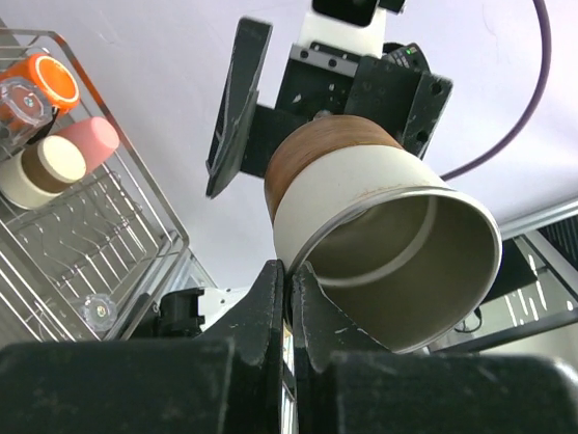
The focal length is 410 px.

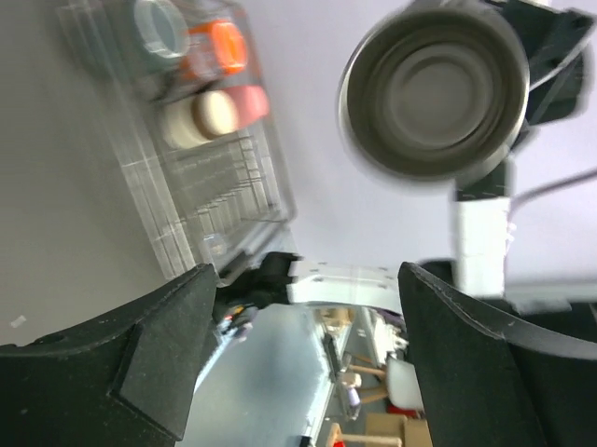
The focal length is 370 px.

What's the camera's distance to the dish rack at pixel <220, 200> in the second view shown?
It's 27.5 in away.

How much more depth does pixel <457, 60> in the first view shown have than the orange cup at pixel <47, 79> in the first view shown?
It's 6.6 in deeper.

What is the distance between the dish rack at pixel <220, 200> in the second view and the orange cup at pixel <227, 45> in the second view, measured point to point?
Just about 10.7 in.

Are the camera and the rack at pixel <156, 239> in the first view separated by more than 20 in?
yes

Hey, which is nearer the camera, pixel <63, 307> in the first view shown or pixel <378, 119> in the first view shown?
Pixel <378, 119> in the first view shown, it seems.

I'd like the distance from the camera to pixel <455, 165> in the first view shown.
Estimated at 32.0 in.

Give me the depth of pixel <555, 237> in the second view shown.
Somewhere near 30.0 in.

